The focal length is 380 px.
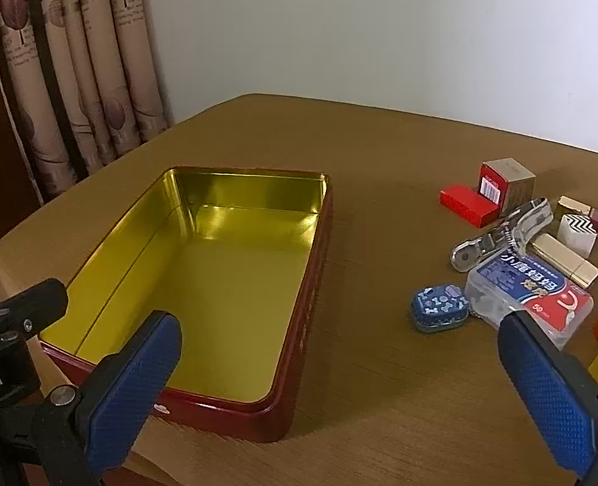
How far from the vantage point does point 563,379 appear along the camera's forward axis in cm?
6.8

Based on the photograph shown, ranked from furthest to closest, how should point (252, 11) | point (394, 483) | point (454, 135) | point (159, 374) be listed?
point (252, 11)
point (454, 135)
point (394, 483)
point (159, 374)

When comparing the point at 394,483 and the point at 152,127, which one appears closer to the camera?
the point at 394,483

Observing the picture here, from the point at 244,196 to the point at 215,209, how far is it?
0.040 m

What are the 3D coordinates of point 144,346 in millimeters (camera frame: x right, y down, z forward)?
(-41, 28, 93)

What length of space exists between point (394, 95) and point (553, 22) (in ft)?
0.997

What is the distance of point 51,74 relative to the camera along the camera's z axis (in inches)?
29.38

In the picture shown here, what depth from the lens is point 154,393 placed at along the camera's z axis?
94 mm

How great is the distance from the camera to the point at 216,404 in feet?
0.637

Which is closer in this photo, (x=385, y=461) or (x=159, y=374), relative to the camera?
(x=159, y=374)

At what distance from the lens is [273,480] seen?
20.9 cm

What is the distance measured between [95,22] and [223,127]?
0.518m

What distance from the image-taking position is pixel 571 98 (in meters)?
0.443

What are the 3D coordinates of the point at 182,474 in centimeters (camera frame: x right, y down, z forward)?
(-8.6, 16.5, 22.7)

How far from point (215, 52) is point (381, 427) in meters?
0.825

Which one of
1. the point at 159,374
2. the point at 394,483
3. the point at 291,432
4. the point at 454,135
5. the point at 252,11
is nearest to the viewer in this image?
the point at 159,374

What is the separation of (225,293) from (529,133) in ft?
1.703

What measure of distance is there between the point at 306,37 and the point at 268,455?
67.0 cm

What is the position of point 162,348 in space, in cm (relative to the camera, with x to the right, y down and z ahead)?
(-4.0, 3.1, 10.3)

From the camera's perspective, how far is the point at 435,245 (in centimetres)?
35.3

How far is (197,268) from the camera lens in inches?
14.76

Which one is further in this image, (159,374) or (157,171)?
(157,171)

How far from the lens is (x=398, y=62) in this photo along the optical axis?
1.888 ft
